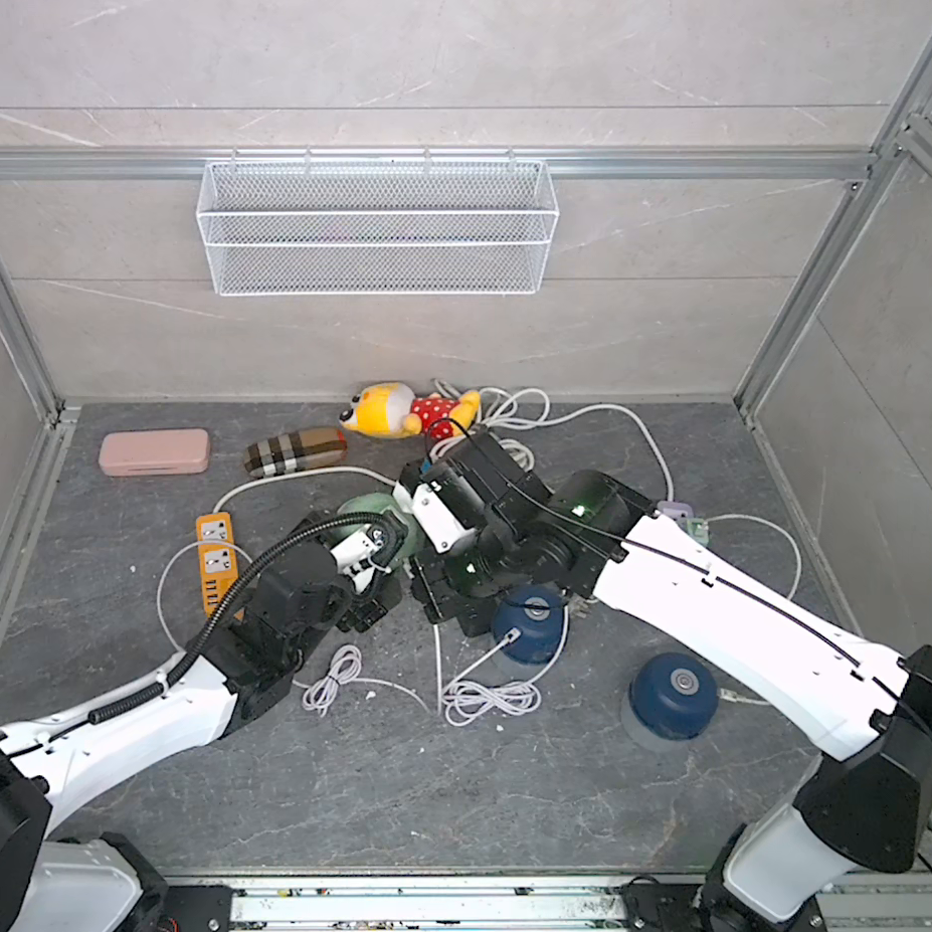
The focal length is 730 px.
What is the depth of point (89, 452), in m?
1.16
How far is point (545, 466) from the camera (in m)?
1.15
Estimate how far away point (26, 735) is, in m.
0.47
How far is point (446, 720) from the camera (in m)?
0.89
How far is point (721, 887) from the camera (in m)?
0.65
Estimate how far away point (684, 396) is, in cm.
127.4
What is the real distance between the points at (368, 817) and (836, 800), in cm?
50.6
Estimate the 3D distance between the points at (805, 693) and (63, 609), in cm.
87.1
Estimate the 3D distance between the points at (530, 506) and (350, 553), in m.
0.22
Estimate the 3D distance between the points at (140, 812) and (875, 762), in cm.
71.9
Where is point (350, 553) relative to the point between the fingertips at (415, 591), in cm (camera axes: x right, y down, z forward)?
-6.7, -4.3, -3.0
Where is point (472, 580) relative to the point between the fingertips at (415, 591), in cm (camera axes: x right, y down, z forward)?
4.1, -3.1, -12.5
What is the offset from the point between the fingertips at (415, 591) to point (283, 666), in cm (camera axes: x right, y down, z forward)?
-12.4, 4.5, -11.7
